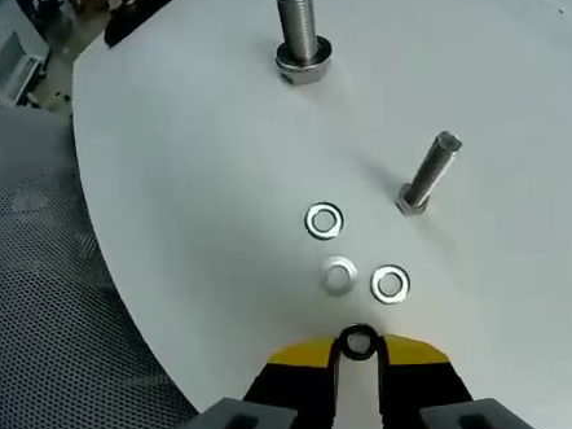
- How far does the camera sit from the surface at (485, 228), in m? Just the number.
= 0.117
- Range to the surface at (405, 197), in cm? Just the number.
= 12.6
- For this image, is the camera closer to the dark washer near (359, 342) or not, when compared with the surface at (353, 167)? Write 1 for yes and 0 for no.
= 1
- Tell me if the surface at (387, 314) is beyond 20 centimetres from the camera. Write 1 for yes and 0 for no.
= 0
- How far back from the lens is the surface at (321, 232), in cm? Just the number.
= 13.6
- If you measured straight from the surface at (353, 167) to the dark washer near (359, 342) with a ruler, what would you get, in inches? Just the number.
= 3.6
